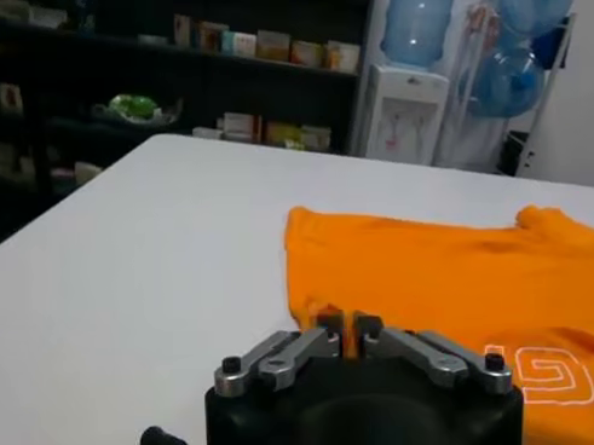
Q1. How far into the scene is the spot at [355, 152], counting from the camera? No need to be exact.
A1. Around 76 in.

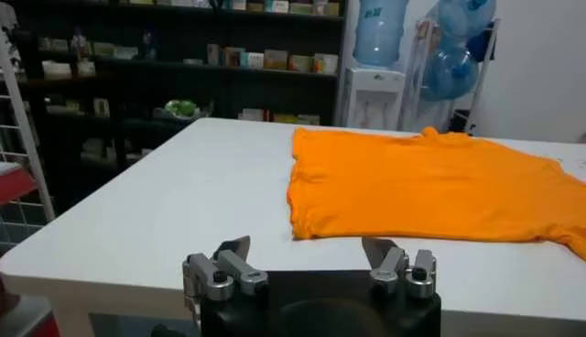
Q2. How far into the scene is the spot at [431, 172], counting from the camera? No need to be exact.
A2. Around 21 in.

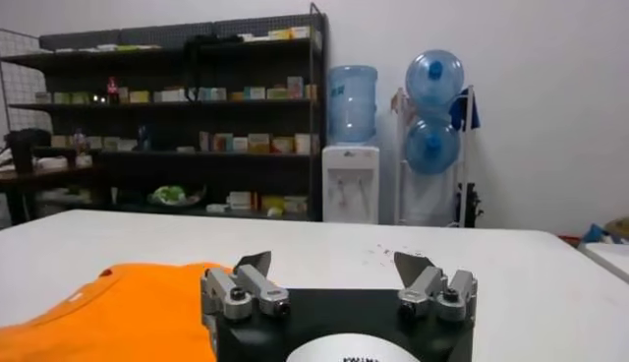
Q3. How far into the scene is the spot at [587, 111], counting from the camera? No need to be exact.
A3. Around 68 in.

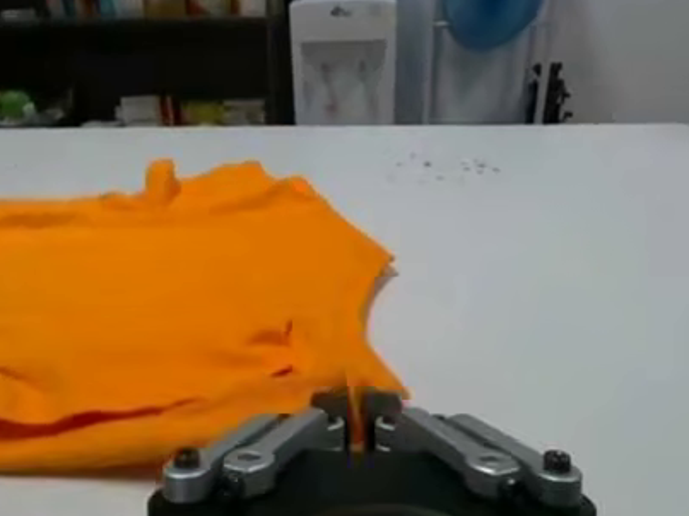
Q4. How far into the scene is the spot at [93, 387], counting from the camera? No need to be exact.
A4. Around 11 in.

